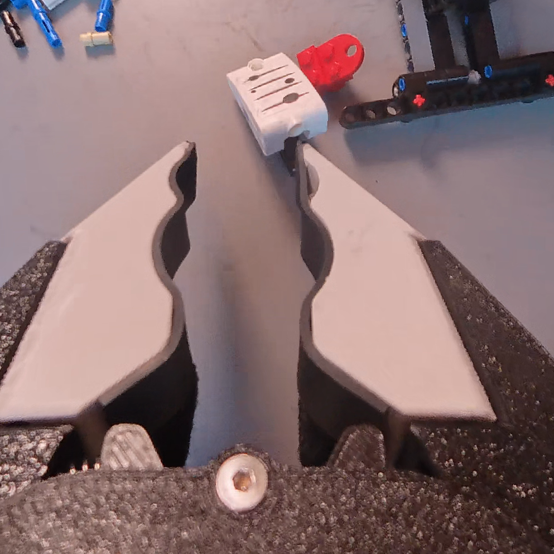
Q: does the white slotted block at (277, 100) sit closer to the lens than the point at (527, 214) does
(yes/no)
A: yes
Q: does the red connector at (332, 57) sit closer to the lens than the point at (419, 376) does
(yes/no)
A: no
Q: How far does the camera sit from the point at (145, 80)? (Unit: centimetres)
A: 17.2
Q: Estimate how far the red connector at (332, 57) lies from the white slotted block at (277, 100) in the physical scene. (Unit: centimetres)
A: 3.3
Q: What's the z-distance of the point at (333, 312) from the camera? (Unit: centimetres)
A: 8.2
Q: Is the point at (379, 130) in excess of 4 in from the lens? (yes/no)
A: yes
